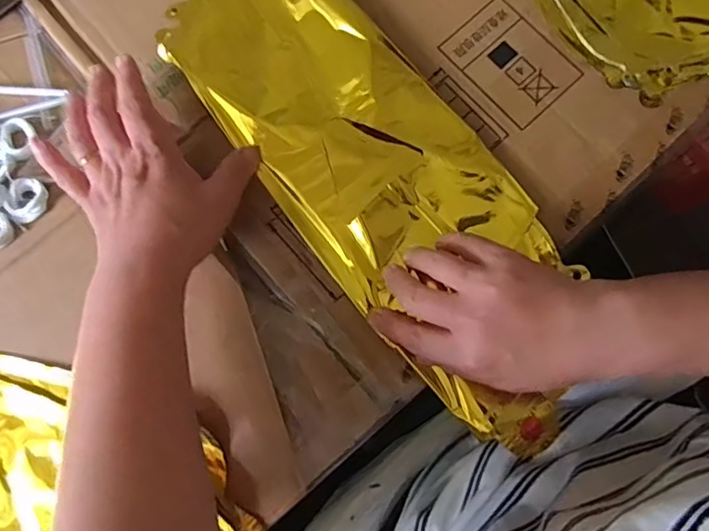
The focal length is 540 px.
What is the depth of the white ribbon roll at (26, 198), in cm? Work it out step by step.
Opposite edges: (24, 177), (24, 225)
Actual size ≈ 3.4 cm
Apparent size = 225 − 177 = 48 px
Distance = focal length × actual size / apparent size = 540 × 3.4 / 48 = 38.2 cm
